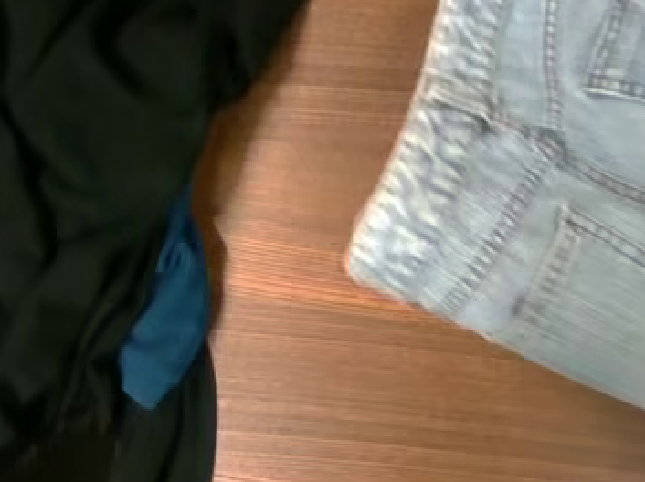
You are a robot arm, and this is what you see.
The move that takes the tool tip to the black garment at (64, 19), in its own frame, is 16.5 cm left, 3.6 cm up and 22.6 cm forward.
